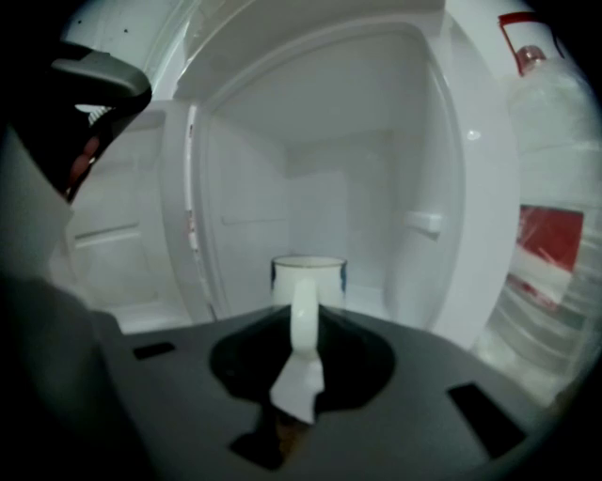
Depth ordering question: the surface at <333, 123> in front of the surface at <338, 167> relative to the camera? True or false?
True.

I'm wondering how far the surface at <288, 142> is from the surface at <399, 162>. In centimetres, please. Number only.
19.9

Who's farther from the camera here, the surface at <399, 162> or the surface at <342, 197>?
surface at <342, 197>

which of the surface at <395, 193> and the surface at <254, 278> does the camera see from farther away
surface at <254, 278>

What distance is the surface at <288, 142> from the camera at? In centimetres, please. Number only.
24.3

